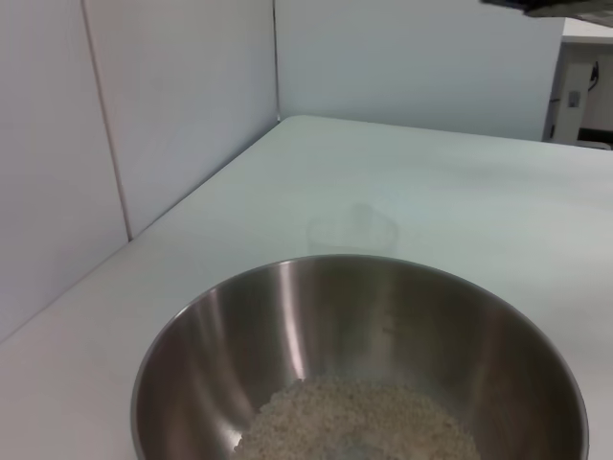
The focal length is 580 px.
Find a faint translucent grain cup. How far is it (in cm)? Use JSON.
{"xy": [351, 233], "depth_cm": 58.9}
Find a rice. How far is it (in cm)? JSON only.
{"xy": [359, 422], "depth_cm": 37.9}
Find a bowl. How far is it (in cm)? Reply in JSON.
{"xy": [288, 327], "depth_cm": 40.9}
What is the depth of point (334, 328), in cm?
41.6
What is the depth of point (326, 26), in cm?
82.2
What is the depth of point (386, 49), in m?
0.817
